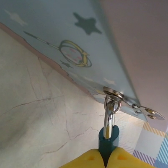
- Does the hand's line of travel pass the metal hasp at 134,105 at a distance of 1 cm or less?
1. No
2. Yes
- 1. No
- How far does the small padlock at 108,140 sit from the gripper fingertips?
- 1.2 cm.
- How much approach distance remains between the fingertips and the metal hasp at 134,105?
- 2.6 cm.
